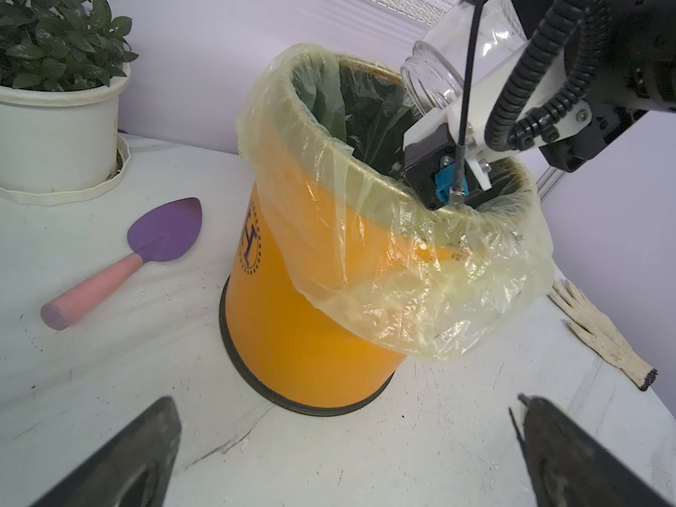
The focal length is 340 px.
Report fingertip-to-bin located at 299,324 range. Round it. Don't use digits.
Nineteen centimetres.
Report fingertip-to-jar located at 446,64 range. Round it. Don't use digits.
Seventeen centimetres.
